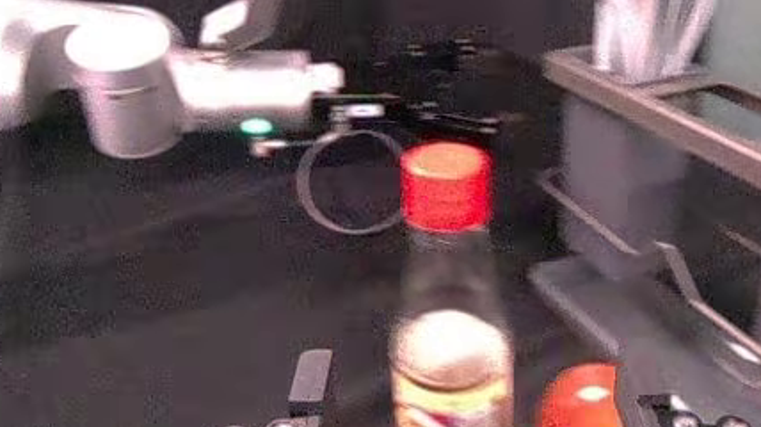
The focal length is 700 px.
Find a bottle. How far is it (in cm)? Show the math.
Position in the image: (450, 346)
Edges: (393, 331), (505, 324)
Size in the image = sqrt((505 - 393)**2 + (331 - 324)**2) = 112 px
True size ~ 4.3 cm
Distance = focal length * true size / size in the image = 700 * 4.3 / 112 = 26.9 cm
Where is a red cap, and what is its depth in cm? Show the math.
Position in the image: (447, 177)
Edges: (402, 186), (489, 186)
Size in the image = 489 - 402 = 87 px
True size ~ 3.1 cm
Distance = focal length * true size / size in the image = 700 * 3.1 / 87 = 24.9 cm
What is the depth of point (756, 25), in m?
0.928
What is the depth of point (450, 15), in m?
0.965
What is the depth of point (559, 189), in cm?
43.8
